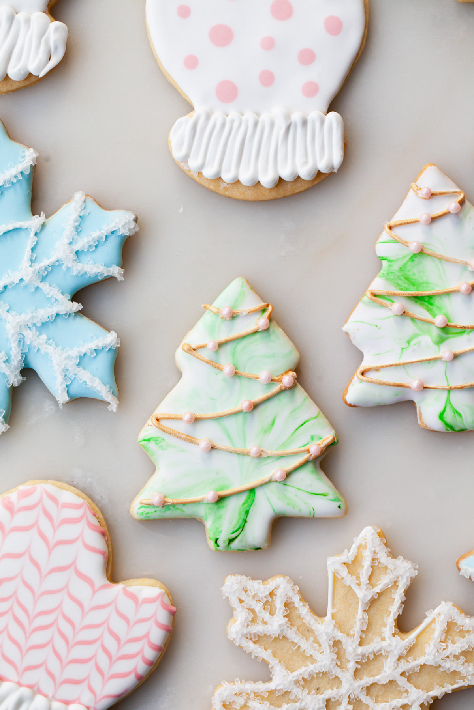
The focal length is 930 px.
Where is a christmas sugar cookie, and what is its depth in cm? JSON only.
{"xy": [238, 432], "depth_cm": 30.7}
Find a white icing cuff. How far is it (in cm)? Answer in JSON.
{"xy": [259, 145], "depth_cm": 30.9}
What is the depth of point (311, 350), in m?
0.320
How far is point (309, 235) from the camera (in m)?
0.321
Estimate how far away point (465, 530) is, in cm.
31.4
